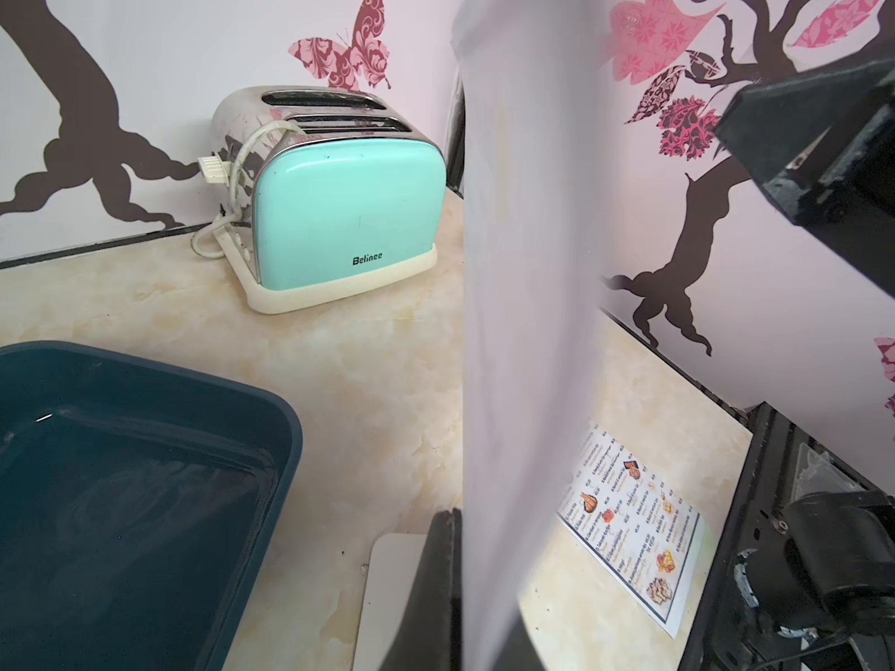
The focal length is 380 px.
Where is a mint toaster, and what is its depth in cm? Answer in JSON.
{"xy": [326, 222], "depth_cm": 41.8}
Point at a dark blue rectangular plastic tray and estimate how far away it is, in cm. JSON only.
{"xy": [102, 469], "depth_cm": 30.2}
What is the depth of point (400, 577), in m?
0.306
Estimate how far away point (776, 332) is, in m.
0.569
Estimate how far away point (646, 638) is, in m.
0.334
